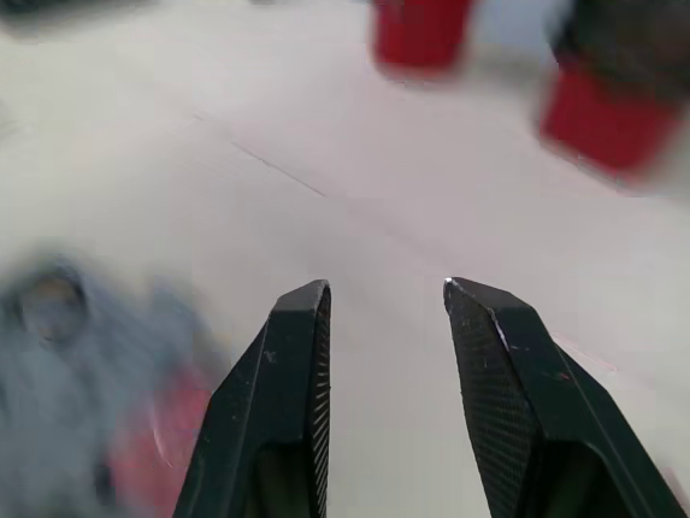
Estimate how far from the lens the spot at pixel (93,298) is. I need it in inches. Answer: 11.2
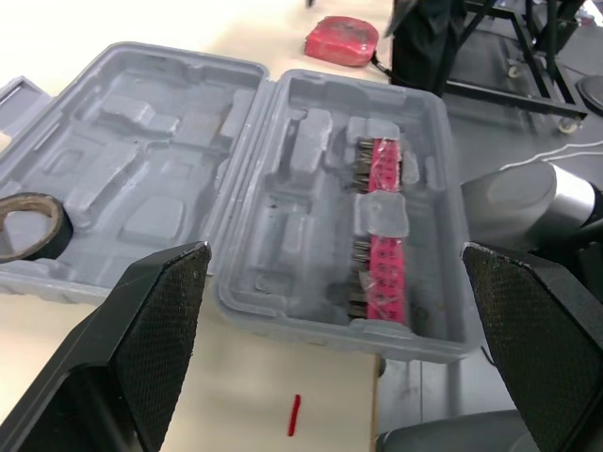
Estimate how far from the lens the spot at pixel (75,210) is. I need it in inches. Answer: 7.4
